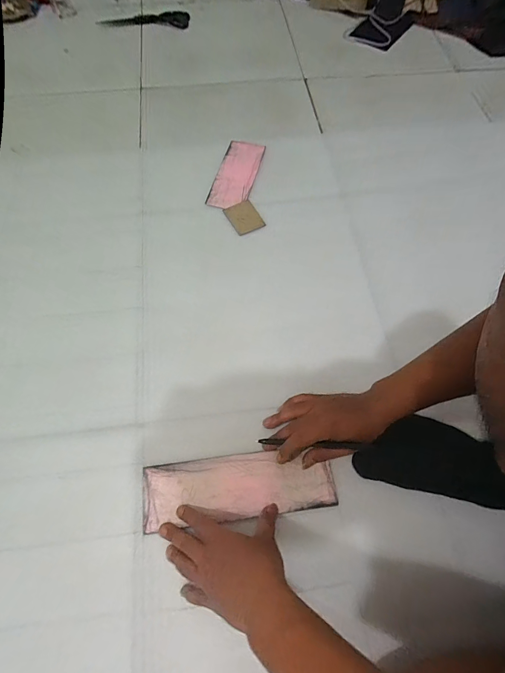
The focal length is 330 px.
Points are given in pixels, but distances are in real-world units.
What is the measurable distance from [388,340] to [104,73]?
91.5 cm

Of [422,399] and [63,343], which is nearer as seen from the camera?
[422,399]

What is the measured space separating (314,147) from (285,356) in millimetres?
485

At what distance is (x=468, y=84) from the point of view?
0.87 metres

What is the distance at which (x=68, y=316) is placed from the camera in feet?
1.73

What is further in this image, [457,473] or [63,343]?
[63,343]

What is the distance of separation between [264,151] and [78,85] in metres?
0.48

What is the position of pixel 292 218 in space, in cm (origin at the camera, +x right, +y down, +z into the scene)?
(7.5, -22.3, 63.5)

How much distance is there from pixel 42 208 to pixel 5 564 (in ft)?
1.96

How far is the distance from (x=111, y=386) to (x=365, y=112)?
87.4cm

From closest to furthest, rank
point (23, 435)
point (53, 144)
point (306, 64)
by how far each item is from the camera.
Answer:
point (23, 435) → point (53, 144) → point (306, 64)

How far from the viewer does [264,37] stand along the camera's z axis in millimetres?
858

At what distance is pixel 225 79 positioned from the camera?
2.687ft

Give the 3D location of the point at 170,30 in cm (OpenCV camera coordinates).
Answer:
(-20.8, -77.8, 85.7)

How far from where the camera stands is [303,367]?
1.702ft

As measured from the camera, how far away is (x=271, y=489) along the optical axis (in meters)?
0.43

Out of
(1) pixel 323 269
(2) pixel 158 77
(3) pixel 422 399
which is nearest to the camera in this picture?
(3) pixel 422 399

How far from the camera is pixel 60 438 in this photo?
1.511ft

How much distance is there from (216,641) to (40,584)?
8.86 inches

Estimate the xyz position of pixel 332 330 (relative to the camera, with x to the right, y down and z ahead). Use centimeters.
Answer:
(13.2, -0.9, 55.0)

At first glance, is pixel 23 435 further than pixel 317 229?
No

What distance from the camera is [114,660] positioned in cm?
36.2

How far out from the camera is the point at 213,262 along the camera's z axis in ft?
1.89
